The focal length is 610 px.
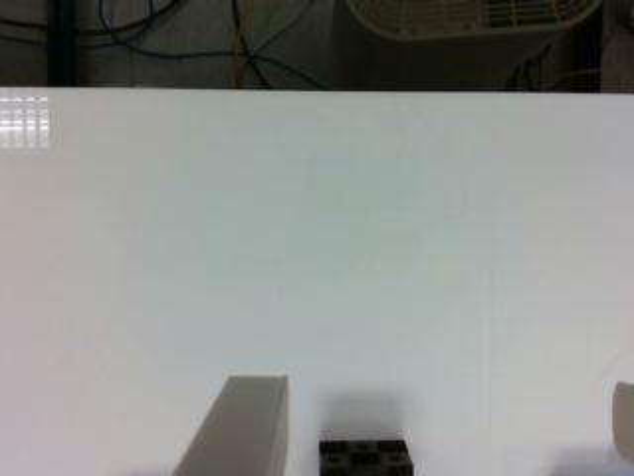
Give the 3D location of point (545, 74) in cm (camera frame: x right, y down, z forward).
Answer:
(50.5, -36.0, 136.2)

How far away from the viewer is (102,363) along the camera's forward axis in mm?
408

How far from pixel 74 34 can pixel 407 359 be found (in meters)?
1.20

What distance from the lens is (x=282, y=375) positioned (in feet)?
1.31

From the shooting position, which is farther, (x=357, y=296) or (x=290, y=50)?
(x=290, y=50)

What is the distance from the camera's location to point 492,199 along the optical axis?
0.40 metres

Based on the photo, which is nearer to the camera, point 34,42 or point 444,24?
point 444,24

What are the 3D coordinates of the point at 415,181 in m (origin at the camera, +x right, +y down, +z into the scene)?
(0.064, -0.036, 0.401)

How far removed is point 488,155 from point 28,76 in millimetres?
1212

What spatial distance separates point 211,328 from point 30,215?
13.9 cm

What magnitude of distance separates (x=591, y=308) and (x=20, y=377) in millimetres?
382

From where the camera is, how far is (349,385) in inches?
16.12

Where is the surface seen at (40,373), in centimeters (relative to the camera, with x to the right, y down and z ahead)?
(-18.5, 9.1, 40.8)

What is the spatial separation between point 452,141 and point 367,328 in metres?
0.14

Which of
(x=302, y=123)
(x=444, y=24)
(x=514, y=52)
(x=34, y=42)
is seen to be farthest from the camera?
(x=34, y=42)

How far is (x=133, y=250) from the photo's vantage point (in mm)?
403

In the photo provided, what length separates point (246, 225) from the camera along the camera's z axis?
40.2 cm

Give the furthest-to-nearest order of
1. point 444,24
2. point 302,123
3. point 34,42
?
point 34,42 > point 444,24 > point 302,123

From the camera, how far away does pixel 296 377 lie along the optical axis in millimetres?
409

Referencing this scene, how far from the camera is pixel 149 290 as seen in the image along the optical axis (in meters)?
0.41

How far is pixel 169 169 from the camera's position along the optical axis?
0.40m
